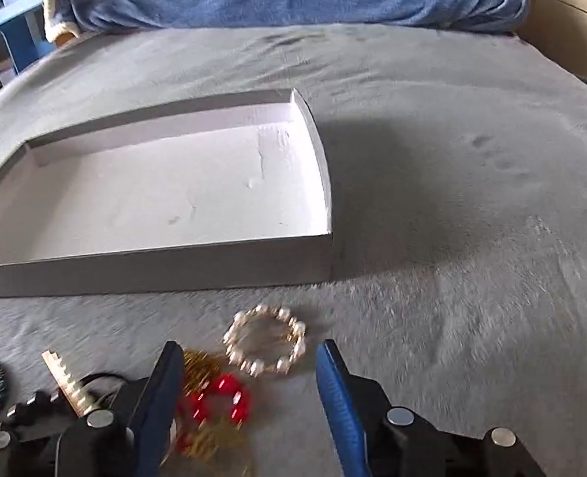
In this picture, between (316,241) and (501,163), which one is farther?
(501,163)

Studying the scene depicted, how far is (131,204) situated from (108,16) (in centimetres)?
89.0

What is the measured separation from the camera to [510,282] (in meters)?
0.19

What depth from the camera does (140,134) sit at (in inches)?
12.22

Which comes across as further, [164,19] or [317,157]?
[164,19]

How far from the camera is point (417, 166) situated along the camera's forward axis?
274mm

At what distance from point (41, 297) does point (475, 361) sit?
0.26 meters

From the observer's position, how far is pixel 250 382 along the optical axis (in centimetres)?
15.3

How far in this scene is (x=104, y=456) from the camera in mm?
57

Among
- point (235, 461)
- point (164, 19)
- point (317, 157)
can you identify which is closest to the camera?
point (235, 461)

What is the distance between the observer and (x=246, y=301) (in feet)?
0.61

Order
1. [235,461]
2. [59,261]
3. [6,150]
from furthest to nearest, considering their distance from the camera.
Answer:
[6,150] → [59,261] → [235,461]

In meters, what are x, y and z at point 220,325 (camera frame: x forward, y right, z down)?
(0.176, -0.037, 0.044)

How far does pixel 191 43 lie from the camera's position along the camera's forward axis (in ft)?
2.06

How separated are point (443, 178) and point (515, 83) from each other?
376 millimetres

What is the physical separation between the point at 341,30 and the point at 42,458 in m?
0.80

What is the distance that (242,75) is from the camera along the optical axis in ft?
1.47

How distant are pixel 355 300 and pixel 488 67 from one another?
56.3 centimetres

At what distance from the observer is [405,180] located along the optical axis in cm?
26.1

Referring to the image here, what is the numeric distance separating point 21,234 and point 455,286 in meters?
0.32

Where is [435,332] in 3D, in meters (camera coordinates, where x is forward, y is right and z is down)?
(0.168, 0.074, 0.047)

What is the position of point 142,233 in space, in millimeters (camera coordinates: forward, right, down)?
(226, -102, -5)
